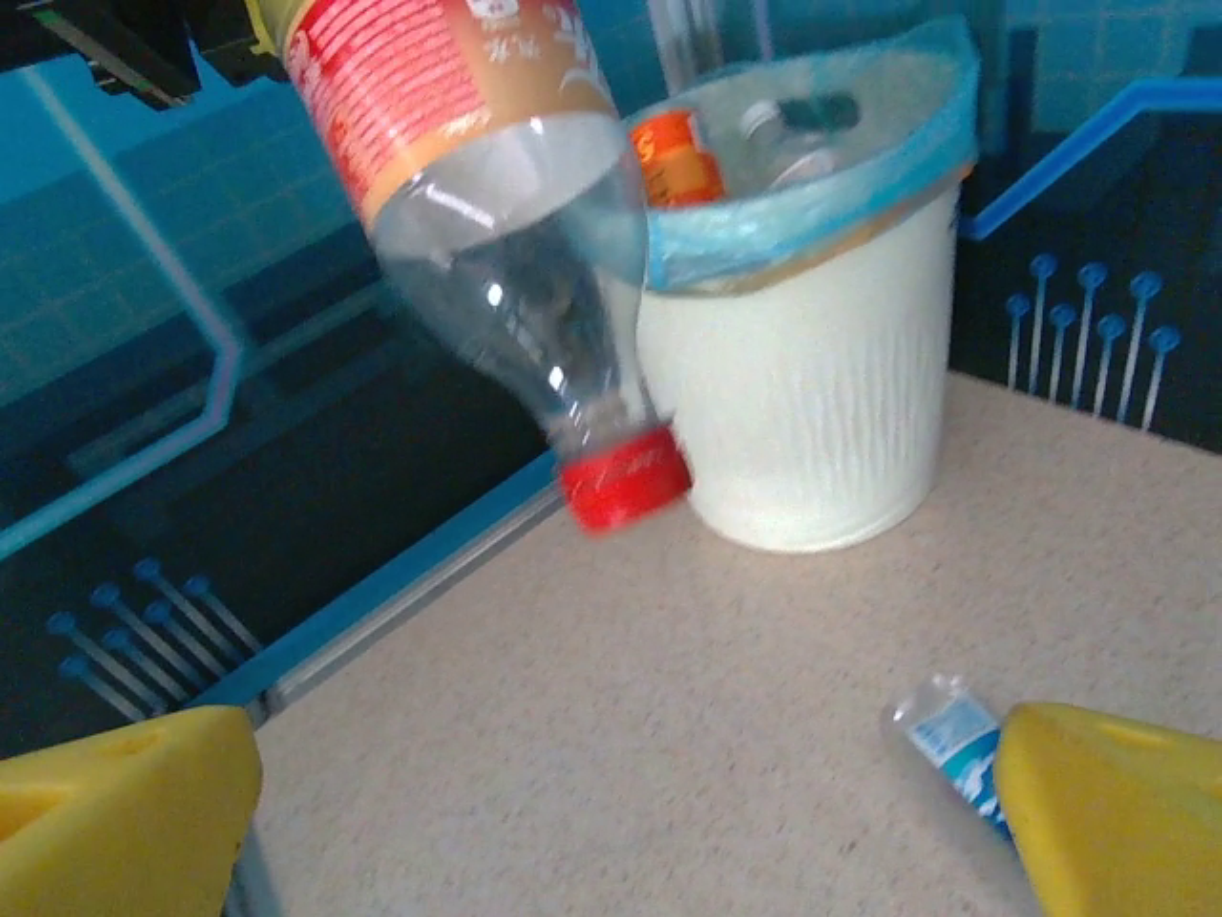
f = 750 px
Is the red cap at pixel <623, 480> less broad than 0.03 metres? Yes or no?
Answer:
yes
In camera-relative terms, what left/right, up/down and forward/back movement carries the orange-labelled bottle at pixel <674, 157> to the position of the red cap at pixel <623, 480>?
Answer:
left: 0.036 metres, down: 0.195 metres and back: 0.299 metres
